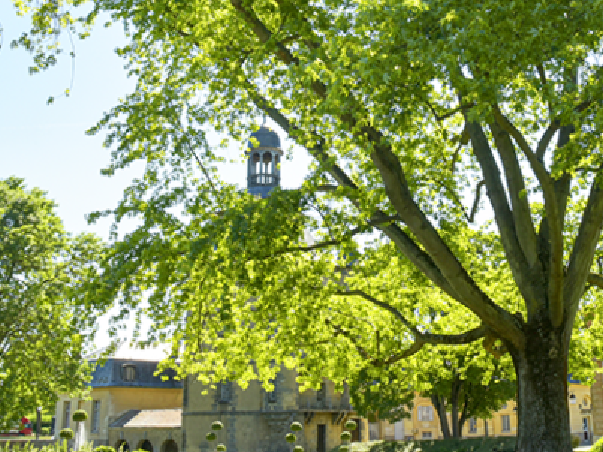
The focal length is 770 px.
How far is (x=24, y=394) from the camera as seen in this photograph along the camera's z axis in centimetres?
3241

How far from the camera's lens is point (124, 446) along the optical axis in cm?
5359

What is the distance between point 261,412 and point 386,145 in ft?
116

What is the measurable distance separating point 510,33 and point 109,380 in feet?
171

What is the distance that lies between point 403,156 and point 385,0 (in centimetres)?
342

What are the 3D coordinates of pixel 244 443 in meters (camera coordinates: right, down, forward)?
(-3.25, 12.58, 44.87)

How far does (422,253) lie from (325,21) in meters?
4.07

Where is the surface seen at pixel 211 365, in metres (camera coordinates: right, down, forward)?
(-1.92, 3.01, 16.75)

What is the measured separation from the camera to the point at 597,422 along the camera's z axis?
37.0 metres

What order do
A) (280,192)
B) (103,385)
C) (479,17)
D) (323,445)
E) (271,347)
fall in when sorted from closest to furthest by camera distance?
(479,17) < (280,192) < (271,347) < (323,445) < (103,385)

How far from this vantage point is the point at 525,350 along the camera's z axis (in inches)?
472

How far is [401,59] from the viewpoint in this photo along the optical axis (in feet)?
31.8

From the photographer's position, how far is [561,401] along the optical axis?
11.6m

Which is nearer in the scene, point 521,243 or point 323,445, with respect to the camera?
point 521,243

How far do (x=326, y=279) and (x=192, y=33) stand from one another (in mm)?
5738

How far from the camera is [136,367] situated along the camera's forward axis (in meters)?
58.8

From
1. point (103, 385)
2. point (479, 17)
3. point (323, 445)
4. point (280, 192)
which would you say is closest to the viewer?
point (479, 17)

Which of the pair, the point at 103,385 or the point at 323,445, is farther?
the point at 103,385

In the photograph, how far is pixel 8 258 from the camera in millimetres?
32364

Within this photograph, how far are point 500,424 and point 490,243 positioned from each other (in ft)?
171

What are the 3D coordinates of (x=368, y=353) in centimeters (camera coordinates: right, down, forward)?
(141, 266, 1602)

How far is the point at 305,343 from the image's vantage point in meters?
15.8
